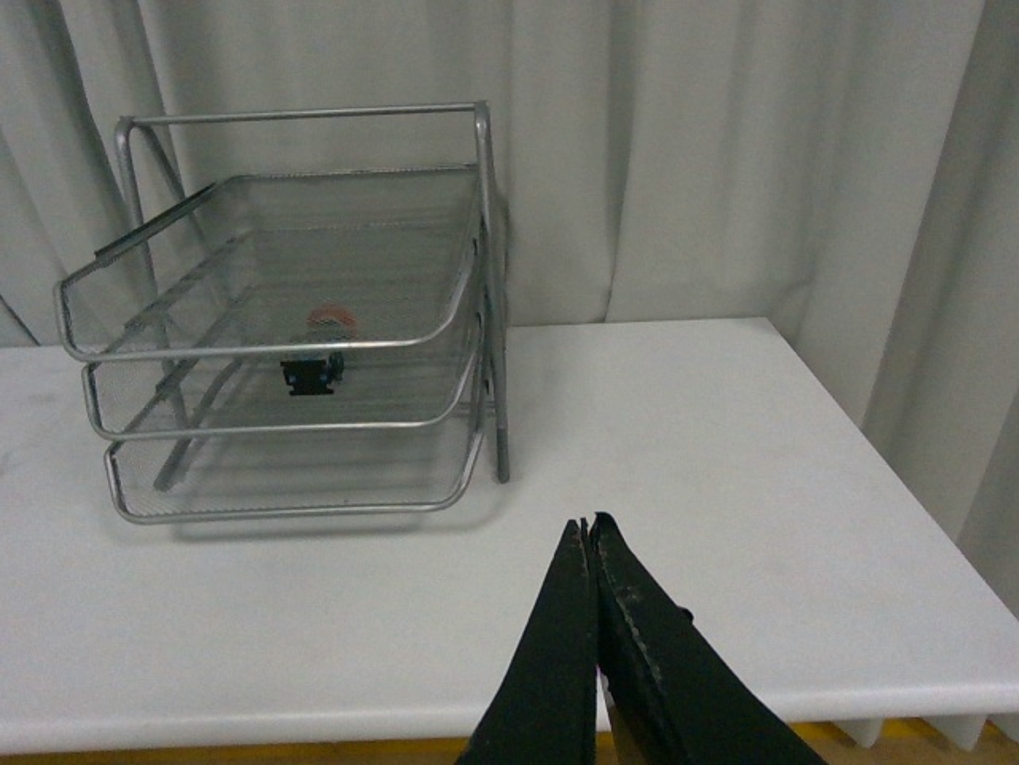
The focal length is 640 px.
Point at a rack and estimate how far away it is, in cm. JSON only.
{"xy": [249, 383], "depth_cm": 62.5}
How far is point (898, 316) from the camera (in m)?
0.677
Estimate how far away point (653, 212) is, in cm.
65.1
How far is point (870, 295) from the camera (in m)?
0.629
